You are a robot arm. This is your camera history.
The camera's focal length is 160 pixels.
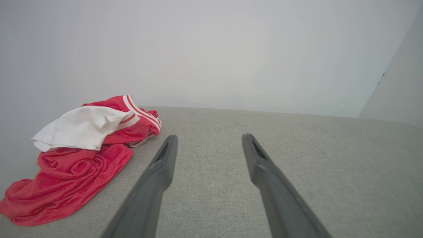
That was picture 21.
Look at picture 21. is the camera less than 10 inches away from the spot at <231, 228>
yes
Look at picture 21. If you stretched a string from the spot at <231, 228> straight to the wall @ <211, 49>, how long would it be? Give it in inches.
19.7 inches
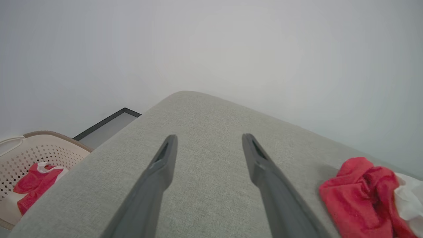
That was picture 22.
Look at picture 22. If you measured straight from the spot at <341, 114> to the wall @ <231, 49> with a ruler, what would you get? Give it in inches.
18.0 inches
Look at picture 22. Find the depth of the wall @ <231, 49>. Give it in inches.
22.4 inches
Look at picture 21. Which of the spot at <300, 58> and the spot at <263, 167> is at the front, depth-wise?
the spot at <263, 167>
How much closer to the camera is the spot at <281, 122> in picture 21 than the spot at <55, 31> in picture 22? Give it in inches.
3.3 inches
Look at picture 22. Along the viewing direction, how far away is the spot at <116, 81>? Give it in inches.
29.9 inches
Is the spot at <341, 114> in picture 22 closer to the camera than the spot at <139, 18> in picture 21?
no
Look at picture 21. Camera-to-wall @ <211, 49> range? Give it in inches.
21.5 inches
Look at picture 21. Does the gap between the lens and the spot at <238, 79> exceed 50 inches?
no
